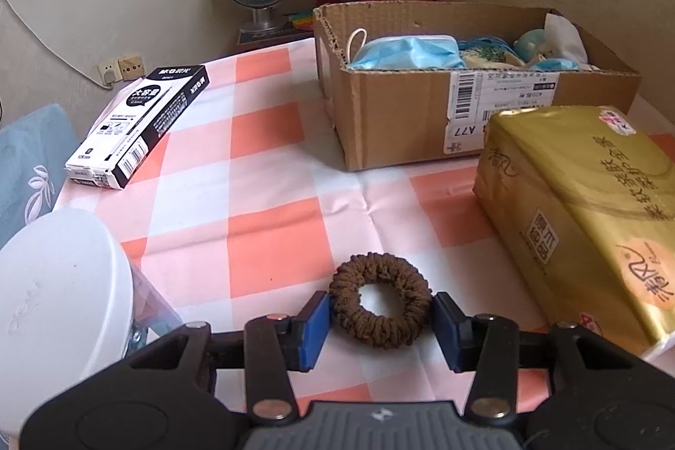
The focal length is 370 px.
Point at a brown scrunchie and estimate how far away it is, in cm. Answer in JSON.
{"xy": [384, 332], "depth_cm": 14.5}
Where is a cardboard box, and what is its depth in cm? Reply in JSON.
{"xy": [116, 146], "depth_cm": 22.6}
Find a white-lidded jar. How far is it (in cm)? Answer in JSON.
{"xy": [69, 303], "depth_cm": 9.0}
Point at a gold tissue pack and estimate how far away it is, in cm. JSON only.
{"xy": [616, 245], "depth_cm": 11.6}
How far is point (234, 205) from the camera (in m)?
0.212
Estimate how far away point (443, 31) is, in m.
0.298
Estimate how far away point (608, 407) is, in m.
0.053
